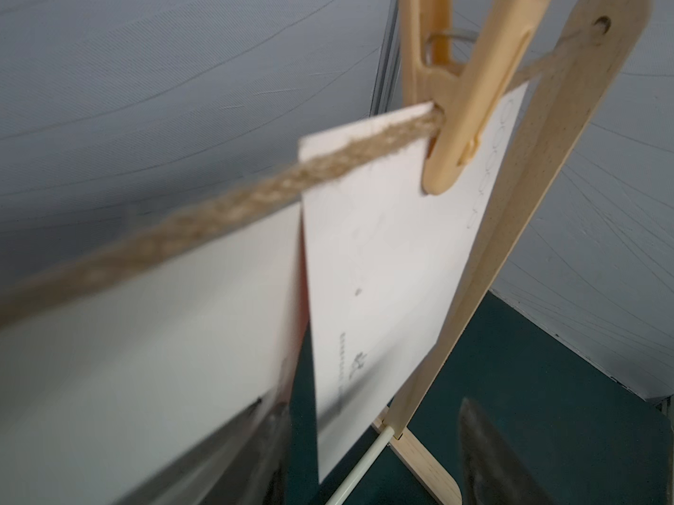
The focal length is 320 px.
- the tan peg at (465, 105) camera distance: 66 millimeters
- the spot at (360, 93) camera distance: 627 millimeters
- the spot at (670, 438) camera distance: 444 millimeters
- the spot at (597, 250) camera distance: 492 millimeters
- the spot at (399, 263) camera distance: 97 millimeters
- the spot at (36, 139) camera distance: 334 millimeters
